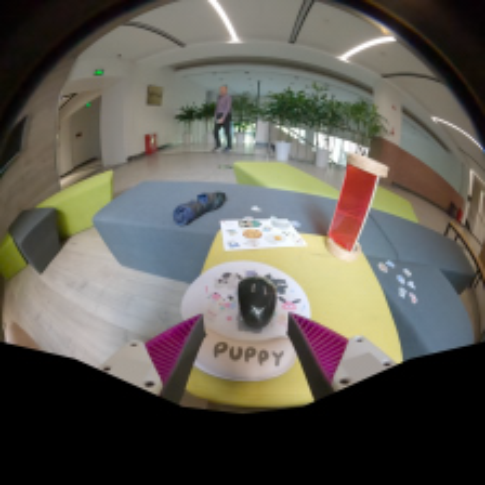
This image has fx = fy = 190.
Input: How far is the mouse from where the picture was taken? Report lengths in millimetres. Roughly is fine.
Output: 279 millimetres
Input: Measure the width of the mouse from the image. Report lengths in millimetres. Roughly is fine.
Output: 56 millimetres
